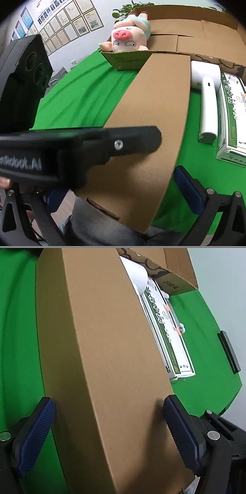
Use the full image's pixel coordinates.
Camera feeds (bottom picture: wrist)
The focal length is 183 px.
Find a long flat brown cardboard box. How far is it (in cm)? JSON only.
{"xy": [103, 334], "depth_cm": 12.2}
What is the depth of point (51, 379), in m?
0.129
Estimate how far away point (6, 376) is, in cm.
12.5
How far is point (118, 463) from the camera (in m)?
0.084
